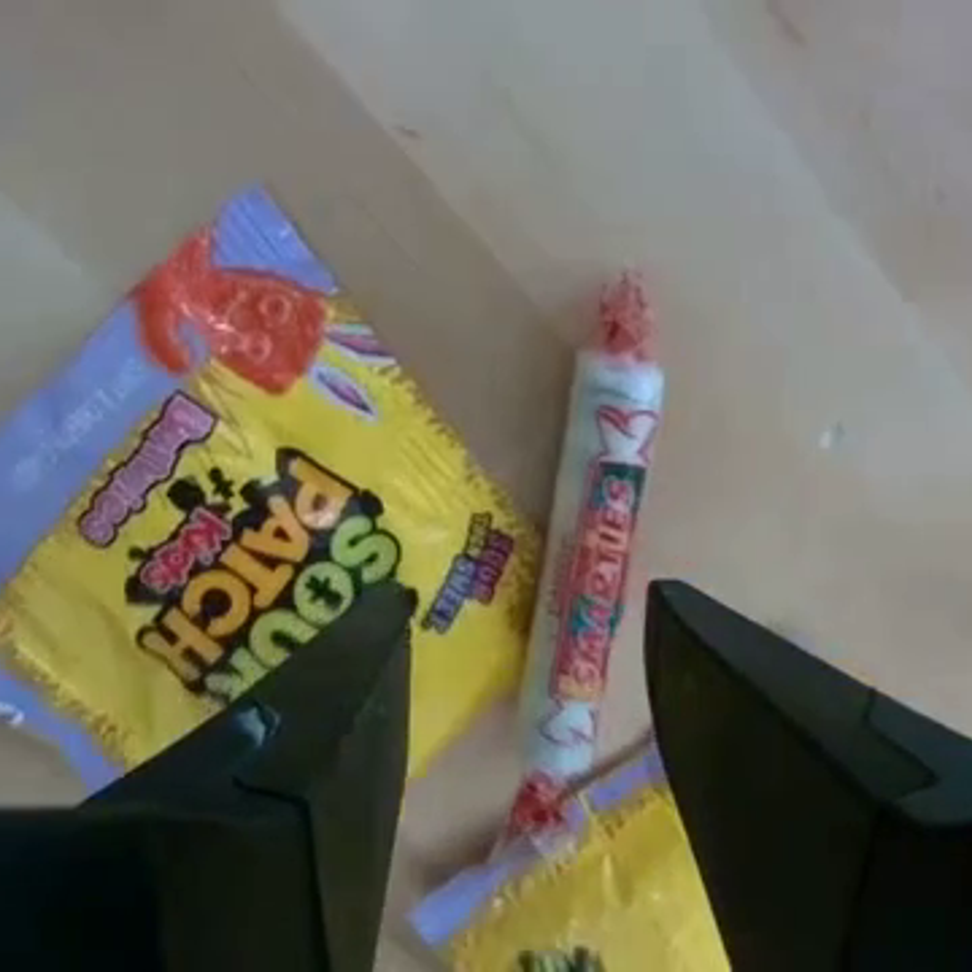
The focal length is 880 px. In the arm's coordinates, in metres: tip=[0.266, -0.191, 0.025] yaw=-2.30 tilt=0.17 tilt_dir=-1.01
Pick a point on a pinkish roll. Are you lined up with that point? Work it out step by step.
Pinkish roll: at (592, 552)
Spot straight below the gripper: (528, 569)
Offset right in the picture ≈ 0.009 m
Offset up in the picture ≈ 0.004 m
Picture right, in the arm's axes = (cos(yaw), sin(yaw)) = (cos(-2.30), sin(-2.30)) = (-0.666, -0.746)
Picture up, in the arm's axes = (-sin(yaw), cos(yaw)) = (0.746, -0.666)
Move = offset right × picture right + offset up × picture up = 0.009 × (-0.666, -0.746) + 0.004 × (0.746, -0.666) = (-0.003, -0.009) m
Target = tip + move = (0.266, -0.191) + (-0.003, -0.009) = (0.263, -0.200) m
Distance to move = √((-0.003)² + (-0.009)²) = 0.009 m
Lined up (within 0.02 m)? 0.009 < 0.02, so yes
